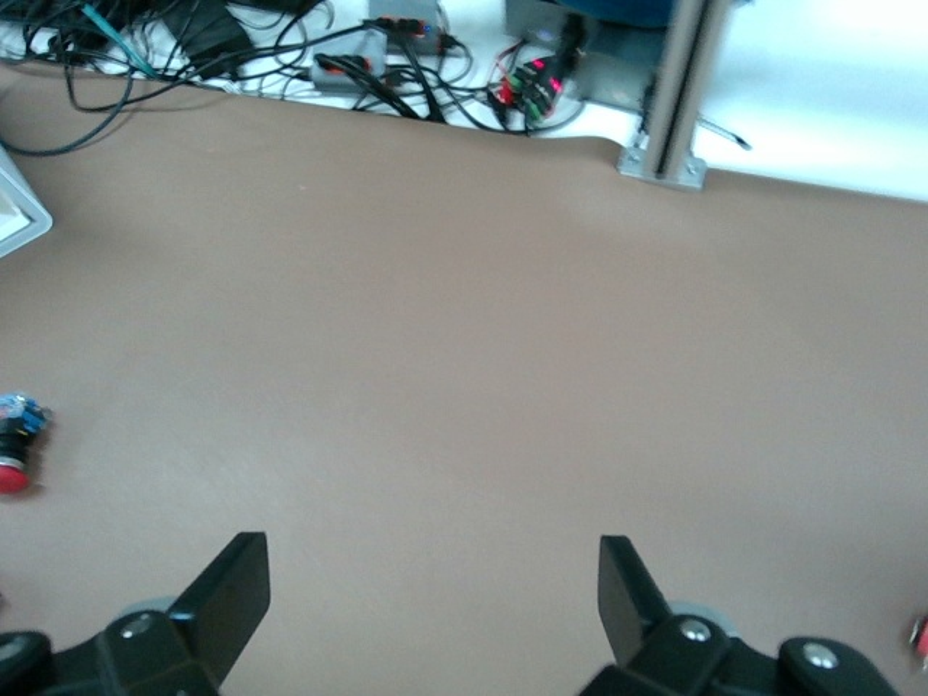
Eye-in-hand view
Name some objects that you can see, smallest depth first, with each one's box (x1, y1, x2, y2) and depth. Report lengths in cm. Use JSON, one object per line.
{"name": "metal support post", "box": [618, 0, 731, 190], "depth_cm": 53.4}
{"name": "gray electronics box", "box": [0, 148, 52, 257], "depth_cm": 58.0}
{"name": "gray electronics box", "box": [506, 0, 667, 110], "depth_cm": 59.3}
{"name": "gray electronics box", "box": [310, 29, 387, 91], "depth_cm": 65.4}
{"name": "black power adapter", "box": [160, 0, 254, 78], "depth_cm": 72.3}

